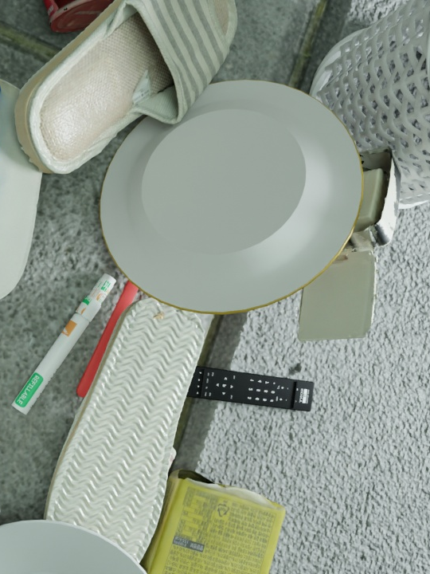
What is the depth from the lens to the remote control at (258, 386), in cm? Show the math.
Edges: (190, 382), (312, 398)
Physical size parallel to the image plane ≈ 12.0 cm
Size in pixels = √((312 - 190)² + (398 - 382)²) = 123 px
Focal length ≈ 730 px
Distance from the camera = focal length × physical size / size in pixels = 730 × 12.0 / 123 = 71.2 cm
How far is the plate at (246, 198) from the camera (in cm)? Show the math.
Edges: (100, 193), (362, 193)
Physical size parallel to the image plane ≈ 22.5 cm
Size in pixels = 362 - 100 = 262 px
Distance from the camera = focal length × physical size / size in pixels = 730 × 22.5 / 262 = 62.7 cm
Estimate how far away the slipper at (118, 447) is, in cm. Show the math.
Edges: (163, 303), (94, 533)
Physical size parallel to the image plane ≈ 21.6 cm
Size in pixels = √((163 - 94)² + (533 - 303)²) = 240 px
Distance from the camera = focal length × physical size / size in pixels = 730 × 21.6 / 240 = 65.7 cm
